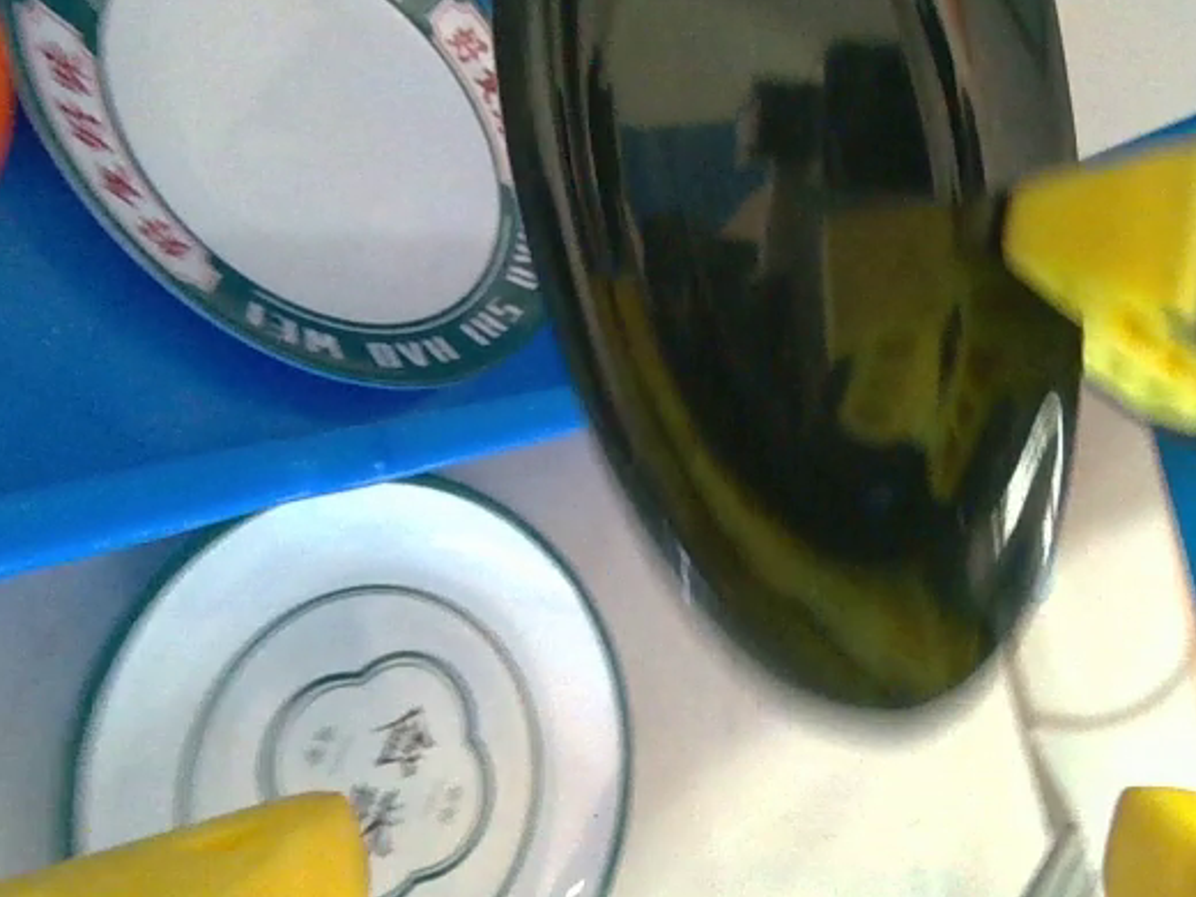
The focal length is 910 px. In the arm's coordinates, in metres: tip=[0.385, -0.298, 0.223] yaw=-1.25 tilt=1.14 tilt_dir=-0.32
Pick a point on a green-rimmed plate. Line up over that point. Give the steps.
Green-rimmed plate: pixel (274, 120)
Spot straight below the gripper: (56, 846)
Error right in the image ≈ 0.005 m
Error up in the image ≈ 0.212 m
Image right, in the arm's axes = (cos(yaw), sin(yaw)) = (cos(-1.25), sin(-1.25)) = (0.315, -0.949)
Image up, in the arm's axes = (-sin(yaw), cos(yaw)) = (0.949, 0.315)
Move = error right × image right + error up × image up = 0.005 × (0.315, -0.949) + 0.212 × (0.949, 0.315) = (0.203, 0.062) m
Target = tip + move = (0.385, -0.298) + (0.203, 0.062) = (0.588, -0.236) m
Distance to move = √(0.203² + 0.062²) = 0.212 m
Lined up already (within 0.02 m)? 0.212 ≥ 0.02, so no
